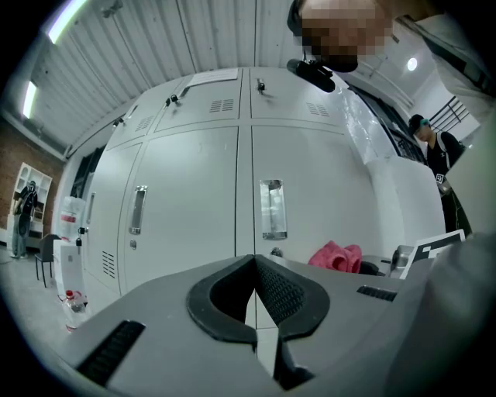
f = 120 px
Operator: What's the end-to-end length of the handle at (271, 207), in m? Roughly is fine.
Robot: Roughly 0.10m.
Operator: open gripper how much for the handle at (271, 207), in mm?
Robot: Roughly 42mm.
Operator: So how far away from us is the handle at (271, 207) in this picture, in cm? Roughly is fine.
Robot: Roughly 20cm.
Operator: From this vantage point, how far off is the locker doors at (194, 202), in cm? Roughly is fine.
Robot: Roughly 20cm.
